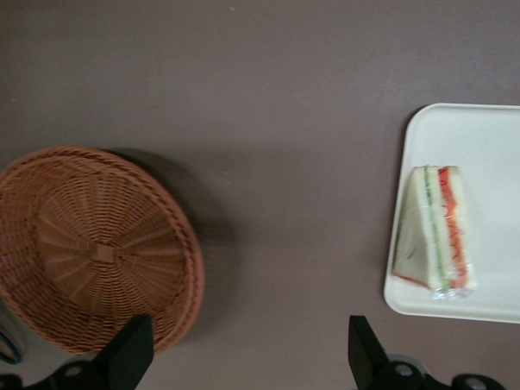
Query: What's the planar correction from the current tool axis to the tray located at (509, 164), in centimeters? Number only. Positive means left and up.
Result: [-27.9, 6.9]
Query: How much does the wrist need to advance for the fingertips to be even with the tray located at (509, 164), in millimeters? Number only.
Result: 232
